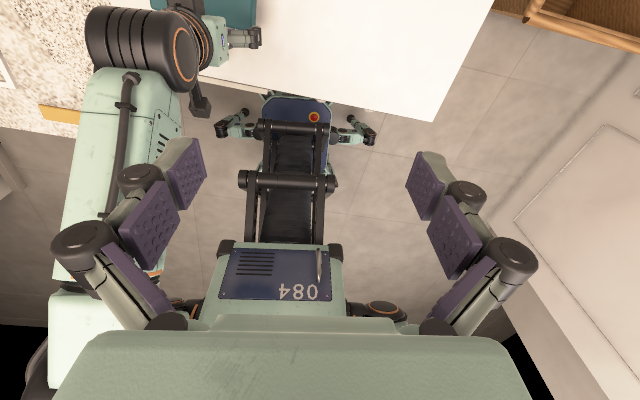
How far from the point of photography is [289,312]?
507 mm

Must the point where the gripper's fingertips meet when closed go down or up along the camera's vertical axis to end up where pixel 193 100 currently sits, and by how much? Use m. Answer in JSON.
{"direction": "up", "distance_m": 0.121}

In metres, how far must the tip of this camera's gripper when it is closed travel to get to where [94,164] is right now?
0.187

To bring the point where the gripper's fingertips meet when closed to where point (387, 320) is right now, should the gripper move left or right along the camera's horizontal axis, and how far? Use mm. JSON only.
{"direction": "right", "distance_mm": 20}

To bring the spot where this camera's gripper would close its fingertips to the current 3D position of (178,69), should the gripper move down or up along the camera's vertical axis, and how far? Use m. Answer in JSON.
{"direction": "up", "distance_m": 0.101}

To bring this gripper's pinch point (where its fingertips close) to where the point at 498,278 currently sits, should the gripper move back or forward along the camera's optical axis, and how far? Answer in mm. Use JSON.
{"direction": "back", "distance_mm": 54}

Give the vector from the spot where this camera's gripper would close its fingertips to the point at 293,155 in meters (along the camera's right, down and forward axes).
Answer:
(-0.099, -0.156, 0.916)

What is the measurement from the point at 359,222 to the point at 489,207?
957mm

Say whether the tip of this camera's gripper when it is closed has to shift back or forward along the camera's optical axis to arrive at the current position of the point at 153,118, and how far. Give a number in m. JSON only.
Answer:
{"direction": "forward", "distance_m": 0.090}

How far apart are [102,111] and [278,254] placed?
1.448 ft

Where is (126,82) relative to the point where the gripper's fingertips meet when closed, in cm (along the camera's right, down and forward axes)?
(-14.9, -7.5, 7.6)

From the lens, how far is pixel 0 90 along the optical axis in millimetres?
645

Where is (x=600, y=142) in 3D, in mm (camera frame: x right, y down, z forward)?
(1441, -295, 1378)

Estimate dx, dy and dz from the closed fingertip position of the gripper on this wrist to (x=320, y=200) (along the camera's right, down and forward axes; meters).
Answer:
(0.007, 0.021, 0.574)

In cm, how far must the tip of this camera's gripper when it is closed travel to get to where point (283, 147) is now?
97.7

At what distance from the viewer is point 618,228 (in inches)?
49.40

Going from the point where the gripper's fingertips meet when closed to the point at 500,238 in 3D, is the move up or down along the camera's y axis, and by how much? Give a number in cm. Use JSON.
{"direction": "down", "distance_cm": 3.2}

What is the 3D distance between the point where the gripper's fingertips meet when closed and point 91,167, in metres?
0.189

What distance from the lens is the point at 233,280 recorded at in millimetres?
547

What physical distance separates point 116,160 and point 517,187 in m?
2.206
